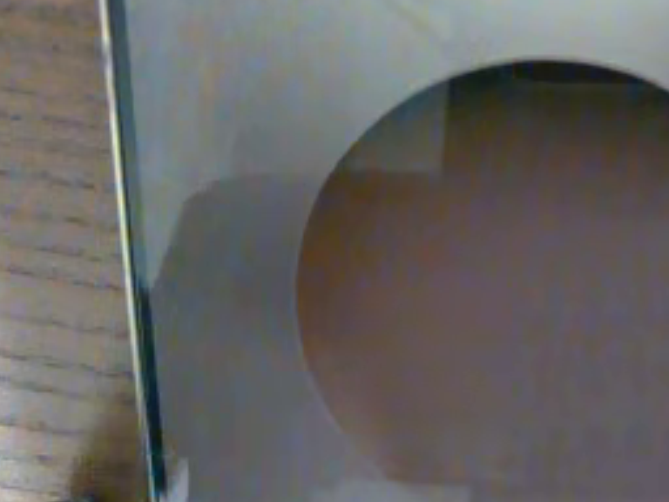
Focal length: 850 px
the spot at pixel (79, 492) depth beyond the spot at pixel (406, 299) ... 24mm
camera-to-phone located at (563, 179) distance ... 72mm
point-to-point distance the spot at pixel (406, 299)–the phone located at (563, 179) ... 18mm
viewer distance to the spot at pixel (448, 406) ... 81mm
viewer distance to the spot at pixel (61, 98) ... 88mm
the spot at pixel (197, 364) range from camera ... 84mm
depth to the spot at pixel (335, 145) ... 75mm
sensor-to-spot at pixel (576, 166) distance ... 72mm
